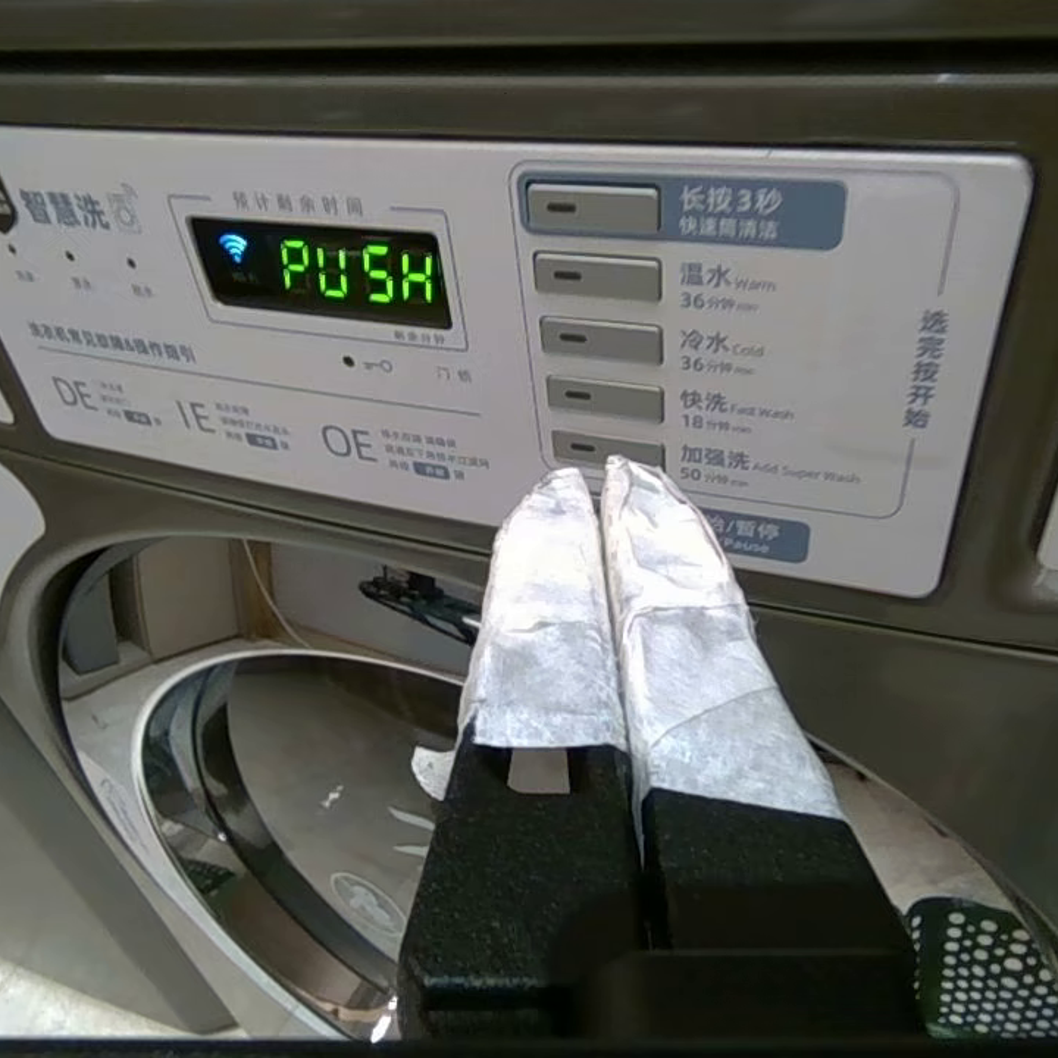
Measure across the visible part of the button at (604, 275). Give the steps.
Actual size ≈ 2.8 cm
Edges: (536, 270), (659, 280)
Size in pixels = √((659 - 536)² + (280 - 270)²) = 123 px
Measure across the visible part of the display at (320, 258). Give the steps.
Actual size ≈ 2.3 cm
Edges: (317, 313), (323, 227)
Size in pixels = √((323 - 317)² + (313 - 227)²) = 86 px
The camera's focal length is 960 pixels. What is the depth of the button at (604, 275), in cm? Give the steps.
Distance from the camera = focal length · actual size / size in pixels = 960 · 2.8 / 123 = 21.9 cm
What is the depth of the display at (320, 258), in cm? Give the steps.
Distance from the camera = focal length · actual size / size in pixels = 960 · 2.3 / 86 = 25.7 cm
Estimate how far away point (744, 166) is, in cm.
18.8
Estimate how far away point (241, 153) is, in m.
0.230
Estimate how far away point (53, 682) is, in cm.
50.6
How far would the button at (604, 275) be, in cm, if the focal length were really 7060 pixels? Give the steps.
Distance from the camera = focal length · actual size / size in pixels = 7060 · 2.8 / 123 = 160.7 cm
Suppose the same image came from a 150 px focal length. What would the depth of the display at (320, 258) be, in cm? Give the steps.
Distance from the camera = focal length · actual size / size in pixels = 150 · 2.3 / 86 = 4.0 cm
